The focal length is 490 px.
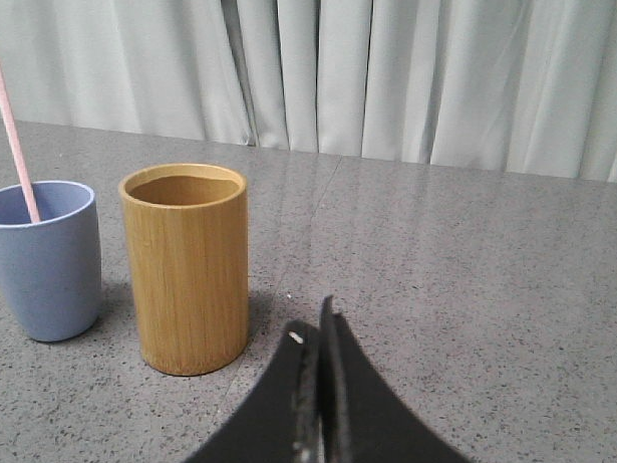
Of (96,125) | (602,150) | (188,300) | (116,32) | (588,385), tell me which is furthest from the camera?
(96,125)

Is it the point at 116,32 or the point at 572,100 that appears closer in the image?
the point at 572,100

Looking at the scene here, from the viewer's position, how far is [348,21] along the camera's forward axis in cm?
70.6

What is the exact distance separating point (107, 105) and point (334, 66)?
404mm

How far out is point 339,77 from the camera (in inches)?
29.31

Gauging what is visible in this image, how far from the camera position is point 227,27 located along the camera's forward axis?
739mm

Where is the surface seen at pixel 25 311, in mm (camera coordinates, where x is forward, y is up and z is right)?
(358, -57, -203)

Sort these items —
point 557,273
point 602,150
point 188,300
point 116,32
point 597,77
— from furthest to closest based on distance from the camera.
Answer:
1. point 116,32
2. point 602,150
3. point 597,77
4. point 557,273
5. point 188,300

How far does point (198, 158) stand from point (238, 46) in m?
0.181

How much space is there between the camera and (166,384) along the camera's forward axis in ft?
1.130

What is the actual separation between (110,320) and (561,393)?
34.2cm

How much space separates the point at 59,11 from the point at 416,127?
0.604 meters

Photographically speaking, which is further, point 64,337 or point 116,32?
point 116,32

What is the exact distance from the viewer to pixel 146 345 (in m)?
0.352

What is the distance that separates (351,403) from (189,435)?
10.28 inches

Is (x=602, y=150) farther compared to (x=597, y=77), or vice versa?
(x=602, y=150)

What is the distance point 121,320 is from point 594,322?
1.293ft

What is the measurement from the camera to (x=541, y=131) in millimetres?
716

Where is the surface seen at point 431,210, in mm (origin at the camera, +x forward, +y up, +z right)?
(620, 26, 155)

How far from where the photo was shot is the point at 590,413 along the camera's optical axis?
0.335 meters

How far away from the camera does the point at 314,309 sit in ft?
1.395

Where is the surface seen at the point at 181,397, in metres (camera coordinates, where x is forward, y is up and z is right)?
(0.334, -0.110, -0.085)

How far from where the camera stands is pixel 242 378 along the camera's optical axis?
1.151 ft
